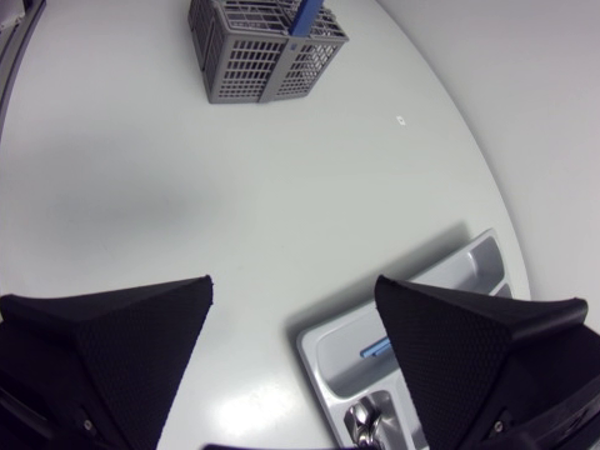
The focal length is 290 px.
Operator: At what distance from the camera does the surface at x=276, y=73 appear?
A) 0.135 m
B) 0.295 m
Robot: B
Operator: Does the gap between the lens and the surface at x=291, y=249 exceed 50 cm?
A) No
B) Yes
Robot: A
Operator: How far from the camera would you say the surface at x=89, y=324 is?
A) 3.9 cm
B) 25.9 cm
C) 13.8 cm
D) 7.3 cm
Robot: A
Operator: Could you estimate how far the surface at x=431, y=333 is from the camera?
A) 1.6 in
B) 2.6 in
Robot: B
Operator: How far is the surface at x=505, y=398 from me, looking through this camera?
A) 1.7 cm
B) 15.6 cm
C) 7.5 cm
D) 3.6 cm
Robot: D
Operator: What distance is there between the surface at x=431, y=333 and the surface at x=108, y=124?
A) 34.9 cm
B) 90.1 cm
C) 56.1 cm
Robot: A
